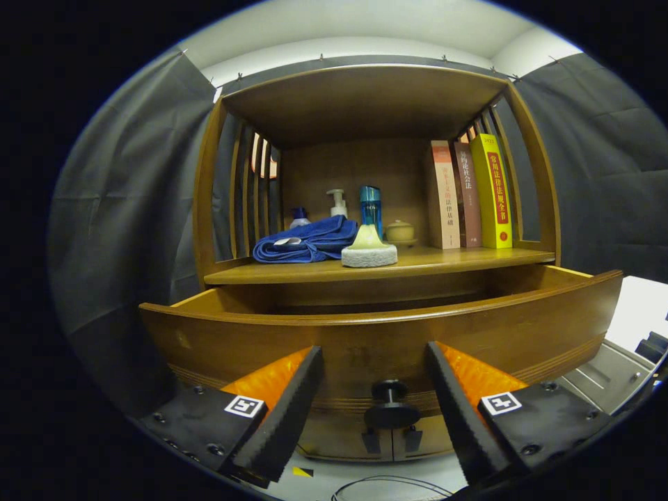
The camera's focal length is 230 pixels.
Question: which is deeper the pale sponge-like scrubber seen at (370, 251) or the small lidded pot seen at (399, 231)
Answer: The small lidded pot

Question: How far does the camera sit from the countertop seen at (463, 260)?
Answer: 26.4 cm

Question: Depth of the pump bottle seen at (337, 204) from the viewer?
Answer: 61.2 cm

